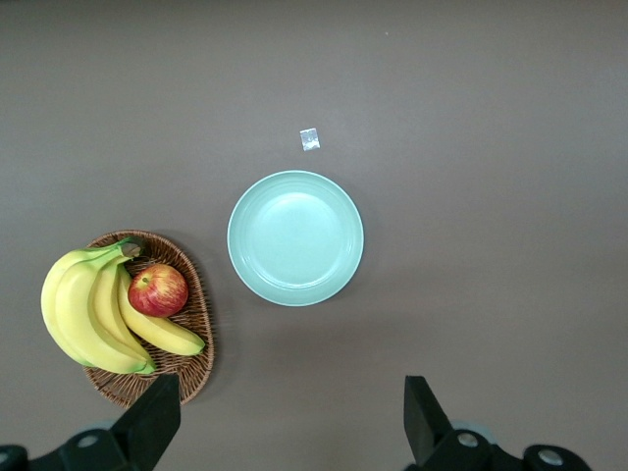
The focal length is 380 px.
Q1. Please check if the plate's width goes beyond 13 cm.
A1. Yes

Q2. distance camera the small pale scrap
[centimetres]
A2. 56.1 cm

